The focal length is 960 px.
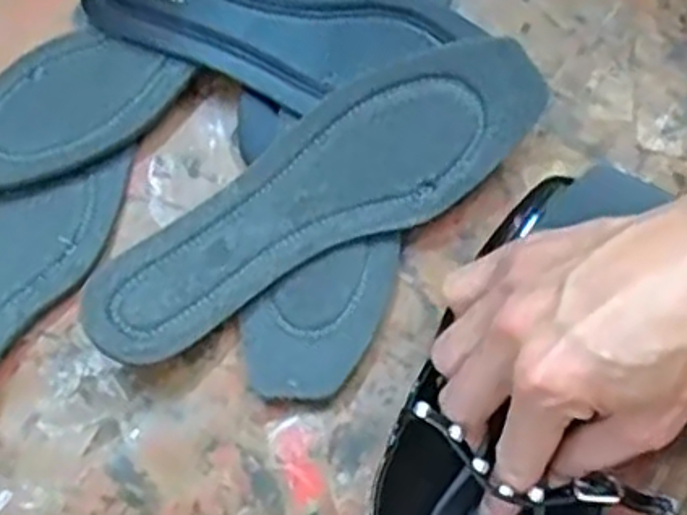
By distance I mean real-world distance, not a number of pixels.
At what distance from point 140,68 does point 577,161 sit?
226 millimetres

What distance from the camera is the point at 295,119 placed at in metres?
0.473

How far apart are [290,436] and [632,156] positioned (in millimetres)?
218

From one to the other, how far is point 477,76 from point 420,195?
0.205ft

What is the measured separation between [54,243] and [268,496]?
0.158m

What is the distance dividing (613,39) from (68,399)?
12.70 inches

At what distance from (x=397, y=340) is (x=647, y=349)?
0.148 meters

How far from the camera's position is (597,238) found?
1.175 feet

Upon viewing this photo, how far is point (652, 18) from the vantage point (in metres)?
0.491

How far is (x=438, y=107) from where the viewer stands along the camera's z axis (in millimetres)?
457

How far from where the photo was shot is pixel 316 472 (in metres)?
0.432

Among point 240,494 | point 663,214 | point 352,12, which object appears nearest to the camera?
point 663,214

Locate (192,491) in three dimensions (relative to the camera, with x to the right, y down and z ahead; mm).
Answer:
(-68, 105, 432)

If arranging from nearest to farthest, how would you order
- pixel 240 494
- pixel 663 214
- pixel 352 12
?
pixel 663 214
pixel 240 494
pixel 352 12

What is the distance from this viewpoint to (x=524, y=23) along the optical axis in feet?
1.645

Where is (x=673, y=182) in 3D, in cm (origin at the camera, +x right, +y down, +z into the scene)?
(16.3, -3.7, 46.7)

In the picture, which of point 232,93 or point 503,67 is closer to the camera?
point 503,67

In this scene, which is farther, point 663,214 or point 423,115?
point 423,115

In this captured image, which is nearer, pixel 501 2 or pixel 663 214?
pixel 663 214

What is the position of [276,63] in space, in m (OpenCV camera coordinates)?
(-0.033, -0.096, 0.478)

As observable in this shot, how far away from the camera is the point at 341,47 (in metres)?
0.475

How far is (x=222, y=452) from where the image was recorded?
0.437 metres

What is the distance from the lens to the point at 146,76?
48.8 cm
